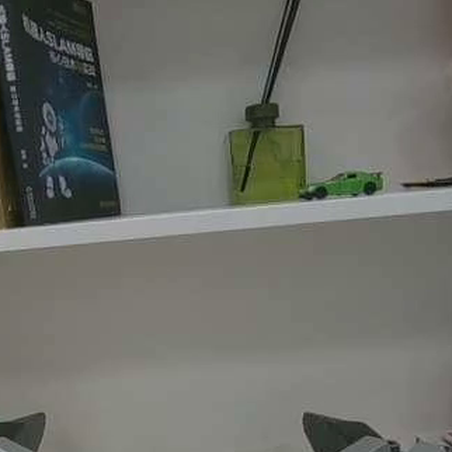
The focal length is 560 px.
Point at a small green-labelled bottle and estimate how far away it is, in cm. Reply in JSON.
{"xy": [267, 152], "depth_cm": 66.4}
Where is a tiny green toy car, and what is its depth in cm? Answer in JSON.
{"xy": [348, 183], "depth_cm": 51.0}
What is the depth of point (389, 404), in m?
0.756
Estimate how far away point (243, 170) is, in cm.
66.9
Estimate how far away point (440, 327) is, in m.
0.738
